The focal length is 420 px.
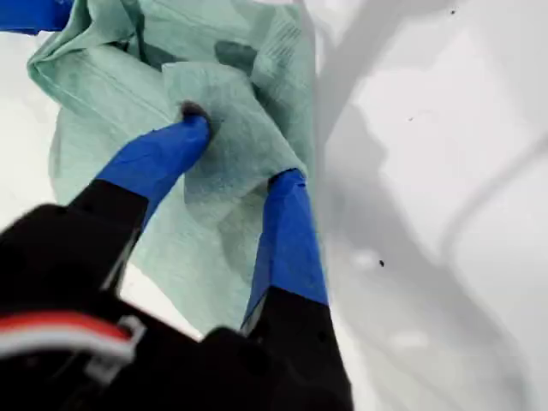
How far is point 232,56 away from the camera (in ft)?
0.62

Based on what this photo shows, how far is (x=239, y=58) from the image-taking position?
188mm
